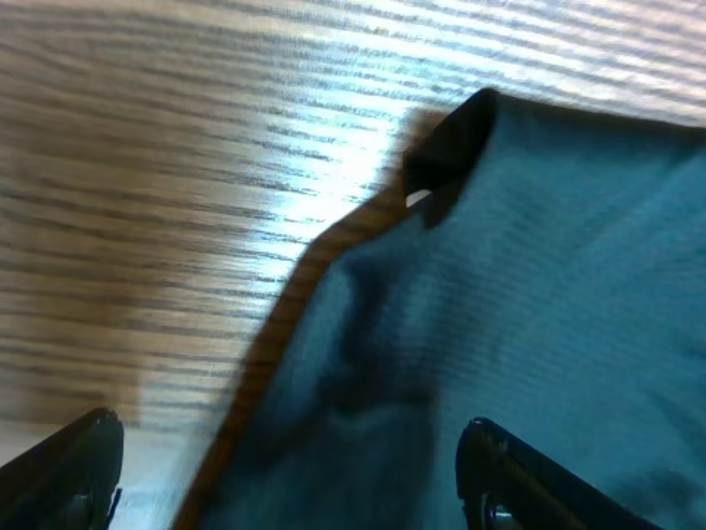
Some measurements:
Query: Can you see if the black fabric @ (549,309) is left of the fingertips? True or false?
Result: false
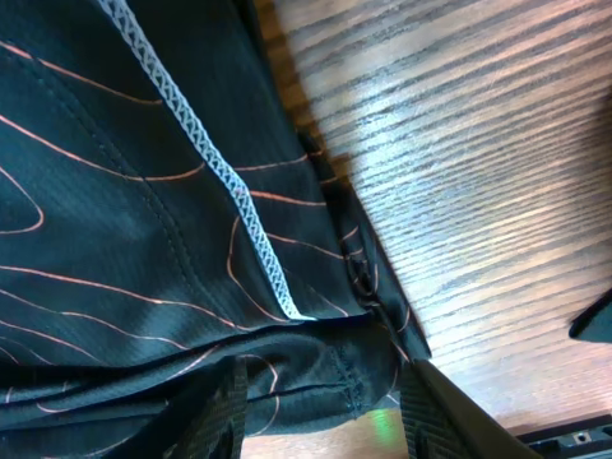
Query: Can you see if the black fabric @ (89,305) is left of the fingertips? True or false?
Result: true
